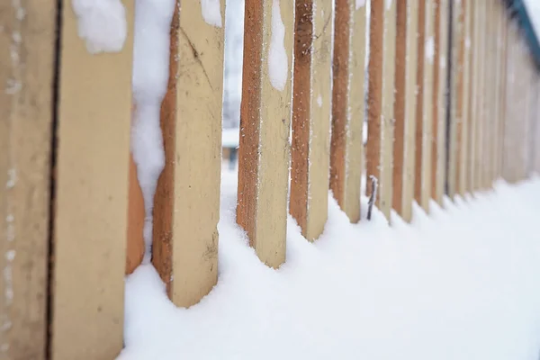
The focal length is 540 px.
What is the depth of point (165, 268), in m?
0.953
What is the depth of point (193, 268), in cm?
97.4
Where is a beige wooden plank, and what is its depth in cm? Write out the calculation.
Pixel: (502, 89)
Opposite edges: (502, 4), (502, 177)
Size in pixels = 177 - 4 = 173 px
Real size: about 95.0 cm
Depth = focal length * real size / size in pixels = 540 * 95.0 / 173 = 296.5 cm
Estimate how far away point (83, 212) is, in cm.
86.9
